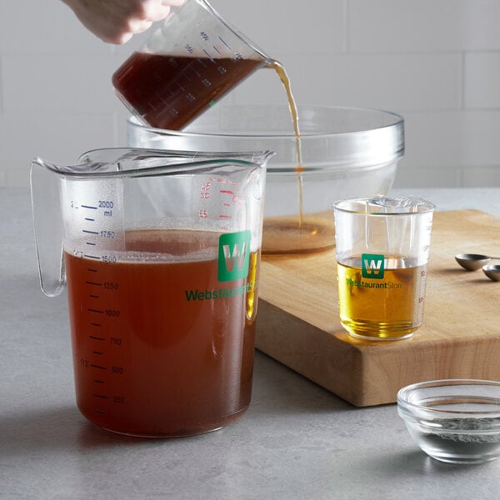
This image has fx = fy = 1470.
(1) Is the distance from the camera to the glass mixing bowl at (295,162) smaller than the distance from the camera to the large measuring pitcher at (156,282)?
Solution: no
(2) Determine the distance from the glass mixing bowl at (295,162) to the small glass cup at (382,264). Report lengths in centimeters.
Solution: roughly 33.3 centimeters
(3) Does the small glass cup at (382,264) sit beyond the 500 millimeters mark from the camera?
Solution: yes
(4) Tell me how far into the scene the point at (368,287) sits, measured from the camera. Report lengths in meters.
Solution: The point at (368,287) sits about 1.054 meters away.
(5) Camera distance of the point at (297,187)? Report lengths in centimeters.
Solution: Looks like 139.7 centimeters.
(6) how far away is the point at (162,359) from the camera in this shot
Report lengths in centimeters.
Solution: Roughly 94.2 centimeters.
